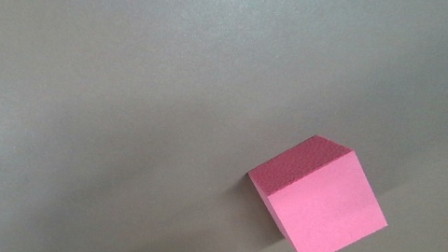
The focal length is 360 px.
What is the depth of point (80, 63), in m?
0.261
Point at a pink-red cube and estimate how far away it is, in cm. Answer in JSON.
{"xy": [315, 189], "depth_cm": 22.7}
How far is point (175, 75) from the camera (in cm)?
26.3
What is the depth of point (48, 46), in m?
0.257
